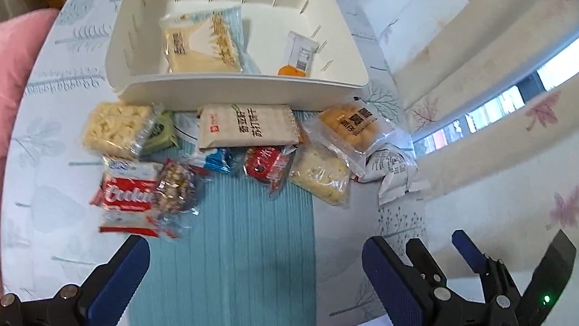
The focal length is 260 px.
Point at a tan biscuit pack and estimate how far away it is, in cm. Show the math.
Pixel: (247, 127)
Edges: (198, 127), (296, 122)
Apparent size = sqrt((296 - 198)**2 + (127 - 122)**2) = 98 px
True size ~ 12.6 cm
Distance from the camera = focal length * true size / apparent size = 260 * 12.6 / 98 = 33.4 cm
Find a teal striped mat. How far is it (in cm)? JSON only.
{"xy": [230, 258], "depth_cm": 29.9}
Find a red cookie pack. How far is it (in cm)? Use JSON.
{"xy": [129, 200], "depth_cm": 25.9}
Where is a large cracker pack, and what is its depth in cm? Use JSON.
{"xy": [205, 45], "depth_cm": 33.9}
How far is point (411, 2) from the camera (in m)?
0.355
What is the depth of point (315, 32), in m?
0.421
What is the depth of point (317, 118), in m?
0.358
